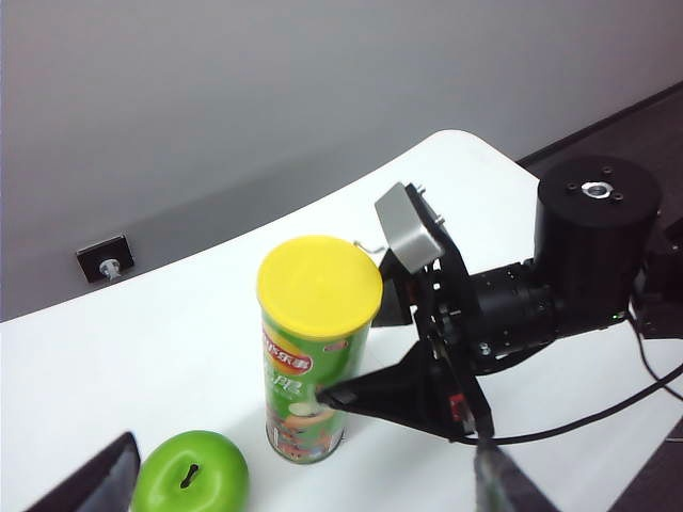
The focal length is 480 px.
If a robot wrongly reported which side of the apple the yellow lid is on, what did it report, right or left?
left
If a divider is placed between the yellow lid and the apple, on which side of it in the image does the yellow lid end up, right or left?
right
